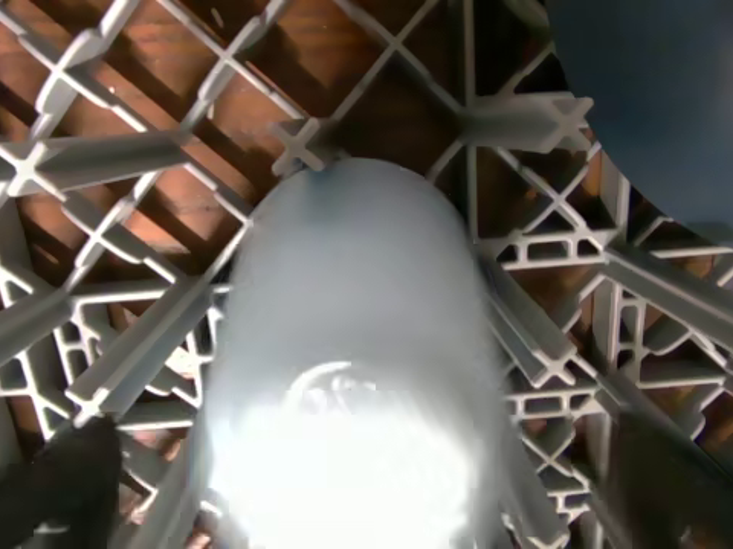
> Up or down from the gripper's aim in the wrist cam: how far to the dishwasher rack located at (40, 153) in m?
A correction of 0.053 metres up.
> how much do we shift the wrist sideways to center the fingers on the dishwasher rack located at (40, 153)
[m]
About 0.063 metres to the left, I think.
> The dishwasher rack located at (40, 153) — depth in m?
0.094 metres or so.
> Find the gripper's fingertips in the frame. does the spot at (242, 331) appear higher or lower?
In the frame, the spot at (242, 331) appears higher than the gripper's fingertips.
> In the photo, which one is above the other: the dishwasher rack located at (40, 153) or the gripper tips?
The dishwasher rack located at (40, 153) appears above the gripper tips in the photo.
